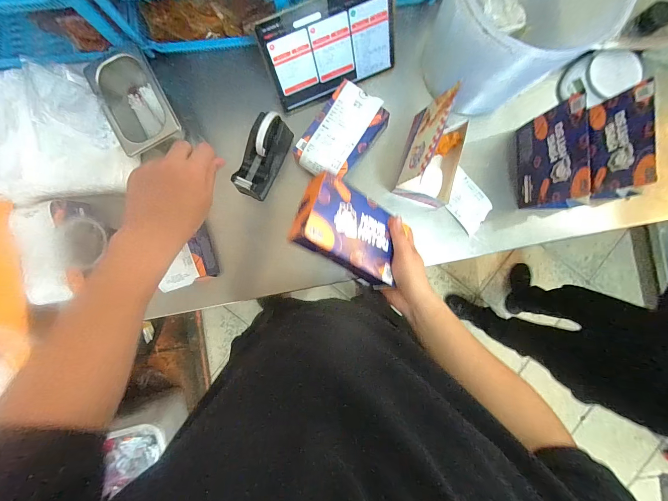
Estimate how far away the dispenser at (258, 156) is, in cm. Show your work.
Endpoints: (280, 114), (244, 195)
Physical size ≈ 17.2 cm
Size in the image = √((280 - 244)² + (195 - 114)²) = 89 px
Focal length ≈ 300 px
Depth = focal length × physical size / size in the image = 300 × 17.2 / 89 = 58.0 cm
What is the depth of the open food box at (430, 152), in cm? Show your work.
Endpoints: (458, 82), (422, 204)
Physical size ≈ 23.8 cm
Size in the image = √((458 - 422)² + (204 - 82)²) = 127 px
Depth = focal length × physical size / size in the image = 300 × 23.8 / 127 = 56.2 cm
